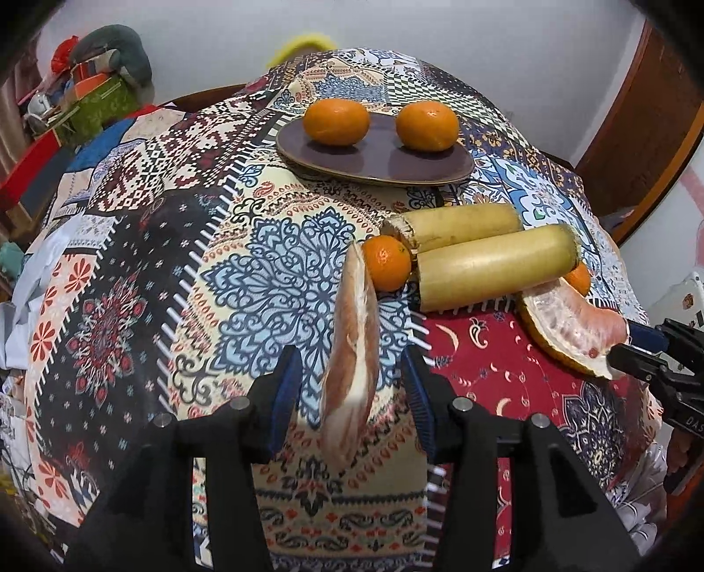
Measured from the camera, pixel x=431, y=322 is 154 millimeters away.
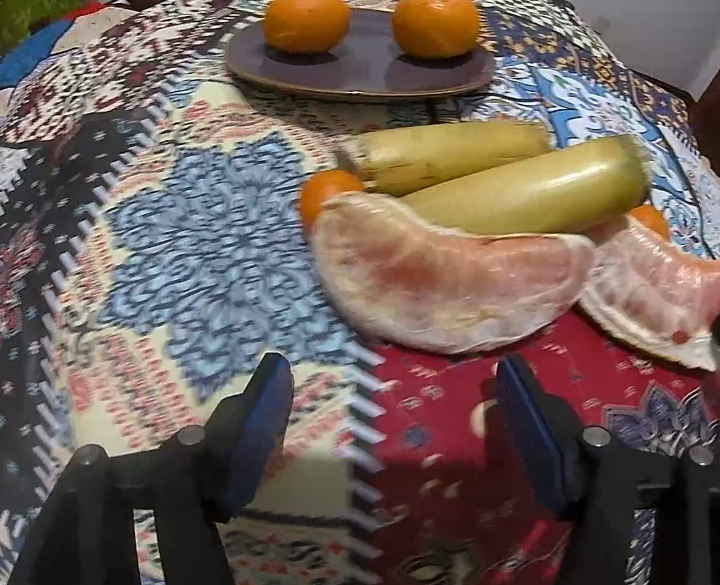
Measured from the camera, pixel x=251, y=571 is 97 millimeters away.
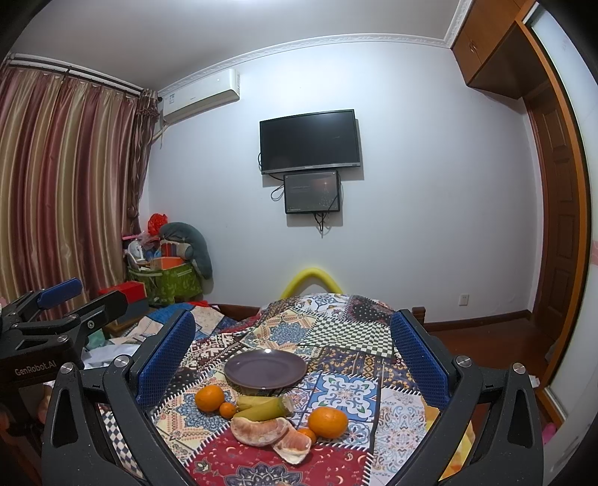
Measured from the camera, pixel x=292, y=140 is 1555 millimeters away.
